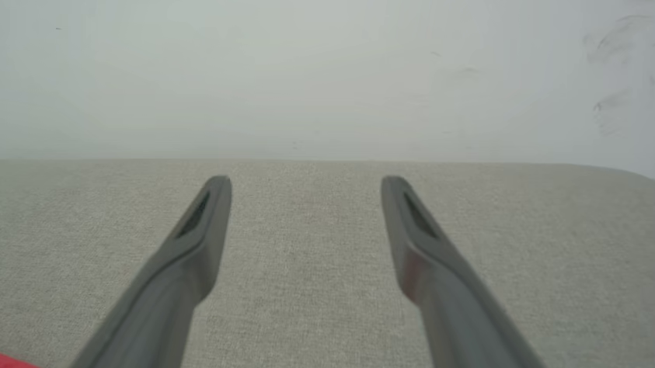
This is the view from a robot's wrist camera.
distance the point at (313, 61) and the point at (597, 182)
Measure in mm.
396
How much distance lies between the point at (15, 123) and the point at (632, 274), point to point, in mm?
939
The point at (73, 345) is it farther from camera than the point at (15, 123)?
no
How far is the point at (572, 347) away from the point at (73, 345), in mm?
335
Which is more close to camera, the point at (313, 61) or the point at (632, 274)?
point at (632, 274)
